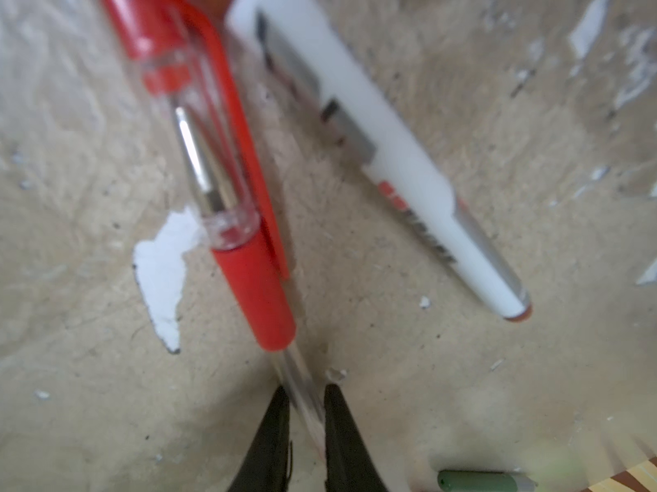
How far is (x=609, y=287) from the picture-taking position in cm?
10.9

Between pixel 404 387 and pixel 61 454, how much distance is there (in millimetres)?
121

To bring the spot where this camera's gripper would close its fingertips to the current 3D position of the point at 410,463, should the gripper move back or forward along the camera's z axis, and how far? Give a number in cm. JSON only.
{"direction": "forward", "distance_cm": 6.8}

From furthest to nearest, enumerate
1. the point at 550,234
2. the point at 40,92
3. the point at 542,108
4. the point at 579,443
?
the point at 579,443, the point at 550,234, the point at 542,108, the point at 40,92

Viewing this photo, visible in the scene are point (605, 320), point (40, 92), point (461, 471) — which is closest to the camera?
point (40, 92)

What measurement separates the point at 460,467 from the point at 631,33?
0.719 ft

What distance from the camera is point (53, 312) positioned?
0.06 meters

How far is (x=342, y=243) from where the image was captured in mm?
67

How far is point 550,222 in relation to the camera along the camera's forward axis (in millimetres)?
82

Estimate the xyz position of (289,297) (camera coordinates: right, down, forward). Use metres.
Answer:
(-0.011, 0.012, 0.071)

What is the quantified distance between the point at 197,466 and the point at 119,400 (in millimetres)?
52

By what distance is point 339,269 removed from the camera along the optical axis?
7.1 centimetres

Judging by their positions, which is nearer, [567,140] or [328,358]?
[567,140]

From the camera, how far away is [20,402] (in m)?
0.07

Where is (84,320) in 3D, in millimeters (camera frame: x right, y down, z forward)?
(-57, 16, 59)

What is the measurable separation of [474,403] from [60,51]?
175mm

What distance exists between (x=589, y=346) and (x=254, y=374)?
0.476 feet

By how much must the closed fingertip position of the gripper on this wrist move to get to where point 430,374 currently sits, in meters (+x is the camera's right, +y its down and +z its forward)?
(0.047, -0.004, 0.017)

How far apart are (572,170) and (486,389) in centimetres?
9.8

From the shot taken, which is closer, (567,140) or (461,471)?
(567,140)

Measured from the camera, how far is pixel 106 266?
53mm

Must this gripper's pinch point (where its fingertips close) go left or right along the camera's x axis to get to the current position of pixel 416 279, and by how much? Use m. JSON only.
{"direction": "right", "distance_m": 0.032}

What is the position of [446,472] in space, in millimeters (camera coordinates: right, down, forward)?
(74, 134, 183)

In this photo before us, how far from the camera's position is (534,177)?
7.2 cm

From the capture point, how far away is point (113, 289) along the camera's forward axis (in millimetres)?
57

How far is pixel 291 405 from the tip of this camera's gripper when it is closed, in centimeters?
0.8

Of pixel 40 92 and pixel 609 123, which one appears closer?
pixel 40 92
